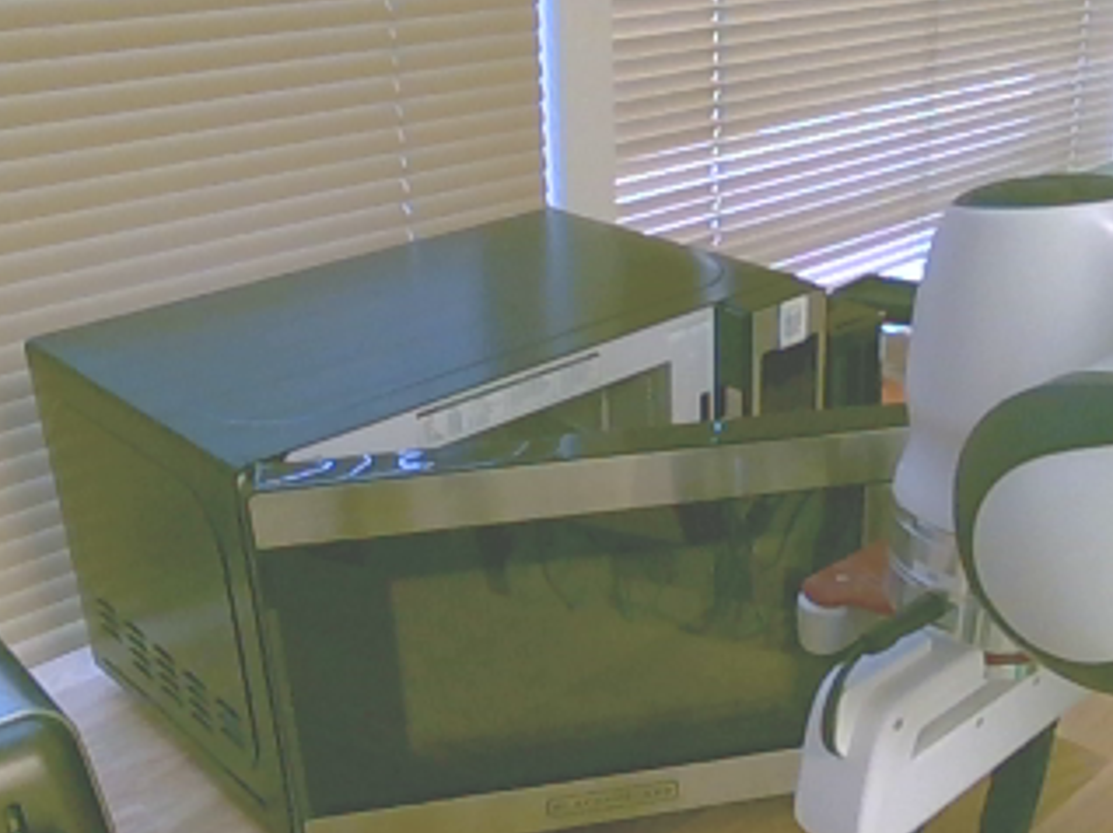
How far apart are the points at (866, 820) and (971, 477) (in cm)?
16.5
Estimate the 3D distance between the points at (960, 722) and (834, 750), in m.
0.063
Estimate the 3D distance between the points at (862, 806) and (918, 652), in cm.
6.3
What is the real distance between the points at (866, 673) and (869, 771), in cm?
3.6
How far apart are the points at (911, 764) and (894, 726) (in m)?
0.029
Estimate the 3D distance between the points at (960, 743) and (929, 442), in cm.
12.8
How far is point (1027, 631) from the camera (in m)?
0.417
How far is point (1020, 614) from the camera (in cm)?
41.5
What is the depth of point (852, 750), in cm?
52.3
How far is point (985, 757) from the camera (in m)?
0.584
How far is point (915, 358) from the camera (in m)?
0.530
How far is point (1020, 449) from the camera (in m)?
0.409
